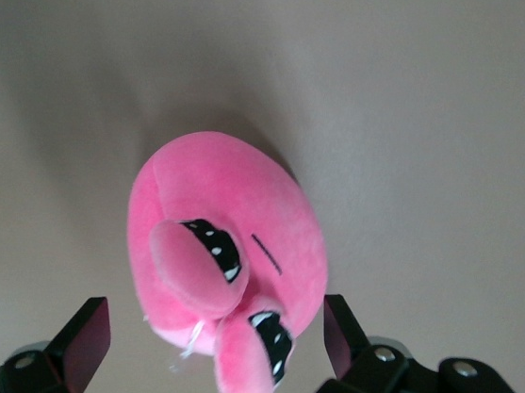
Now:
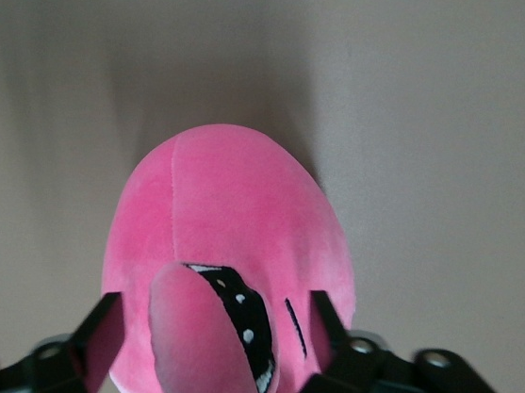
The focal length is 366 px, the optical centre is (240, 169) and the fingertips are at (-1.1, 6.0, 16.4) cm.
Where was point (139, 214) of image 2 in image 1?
[141, 208]
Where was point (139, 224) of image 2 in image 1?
[143, 214]
